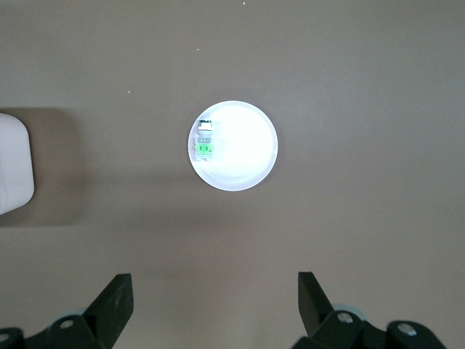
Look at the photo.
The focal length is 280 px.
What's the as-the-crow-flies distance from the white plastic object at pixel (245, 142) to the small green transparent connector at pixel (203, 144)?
about 8.8 centimetres
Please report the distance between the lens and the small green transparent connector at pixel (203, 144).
about 56.5 centimetres
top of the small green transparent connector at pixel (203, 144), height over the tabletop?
about 2.9 centimetres
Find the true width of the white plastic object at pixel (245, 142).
about 18.3 centimetres
